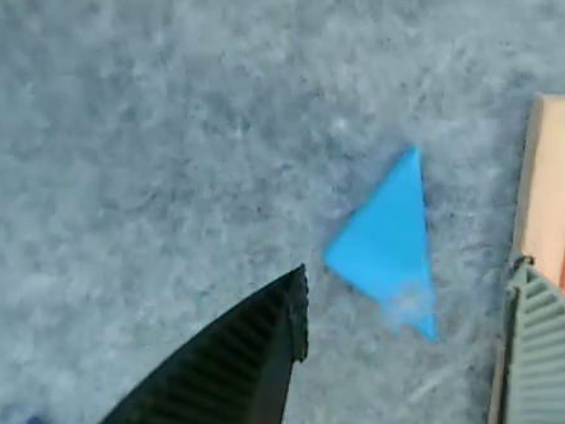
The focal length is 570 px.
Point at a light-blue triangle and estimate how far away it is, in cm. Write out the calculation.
Location: (378, 252)
Opposite edges: (326, 253), (427, 243)
Span in pixels = √((427 - 326)² + (253 - 243)²) = 101 px
True span ≈ 2.3 cm
Distance = focal length × true span / span in pixels = 570 × 2.3 / 101 = 13.0 cm
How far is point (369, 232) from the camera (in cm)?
12.9
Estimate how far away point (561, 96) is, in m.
0.12
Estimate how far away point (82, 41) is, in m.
0.12
